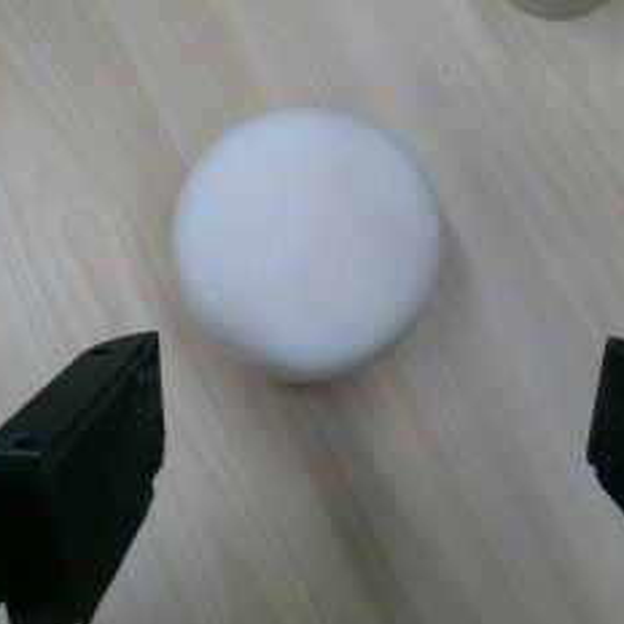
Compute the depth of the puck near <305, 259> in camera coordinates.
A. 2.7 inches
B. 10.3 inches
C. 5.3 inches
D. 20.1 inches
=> C. 5.3 inches
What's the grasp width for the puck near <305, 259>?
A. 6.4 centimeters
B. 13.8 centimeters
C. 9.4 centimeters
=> A. 6.4 centimeters
